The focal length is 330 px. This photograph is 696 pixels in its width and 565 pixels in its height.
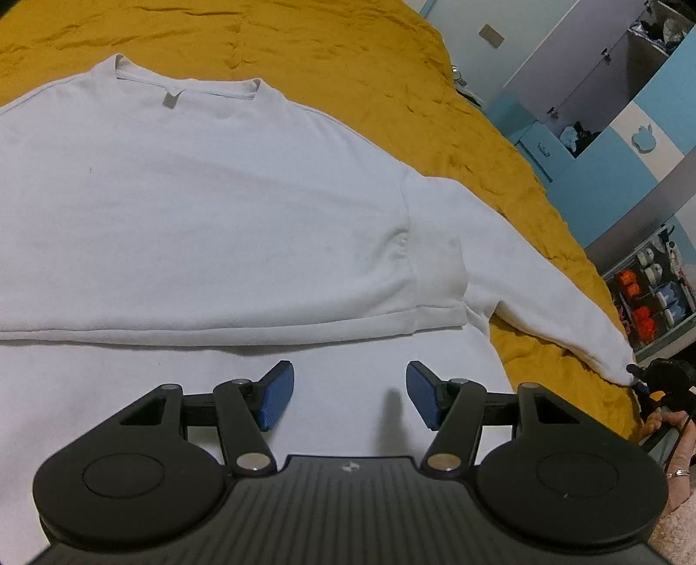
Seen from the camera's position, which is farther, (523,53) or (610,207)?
(523,53)

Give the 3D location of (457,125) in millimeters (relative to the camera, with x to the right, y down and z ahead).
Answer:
(216, -340, 590)

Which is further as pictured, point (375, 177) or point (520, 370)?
point (375, 177)

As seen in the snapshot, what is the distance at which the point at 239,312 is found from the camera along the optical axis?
6.24 inches

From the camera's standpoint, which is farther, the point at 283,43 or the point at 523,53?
the point at 523,53

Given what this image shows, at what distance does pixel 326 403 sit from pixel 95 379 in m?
0.11

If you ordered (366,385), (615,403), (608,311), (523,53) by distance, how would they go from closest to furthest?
(366,385) < (615,403) < (608,311) < (523,53)

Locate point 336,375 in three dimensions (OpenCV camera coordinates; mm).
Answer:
(-9, 44, 165)

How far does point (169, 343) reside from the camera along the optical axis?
0.435 ft

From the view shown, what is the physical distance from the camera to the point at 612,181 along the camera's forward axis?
43.46 inches

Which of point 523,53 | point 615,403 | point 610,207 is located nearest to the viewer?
point 615,403

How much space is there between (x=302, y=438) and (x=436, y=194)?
0.906 feet

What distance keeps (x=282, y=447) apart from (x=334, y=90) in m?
0.45

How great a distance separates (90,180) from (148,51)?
0.960 feet

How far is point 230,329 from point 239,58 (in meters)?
0.41

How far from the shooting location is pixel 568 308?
1.057 ft

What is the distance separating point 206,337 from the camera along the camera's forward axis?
0.14 metres

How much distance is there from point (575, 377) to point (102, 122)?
1.615 ft

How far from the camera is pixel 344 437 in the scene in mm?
145

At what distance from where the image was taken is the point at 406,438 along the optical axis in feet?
0.52

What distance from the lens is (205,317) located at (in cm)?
14.8

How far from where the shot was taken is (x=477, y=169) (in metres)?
0.46

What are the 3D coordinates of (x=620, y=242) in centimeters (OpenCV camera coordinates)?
(137.2, -24.4, 124.1)
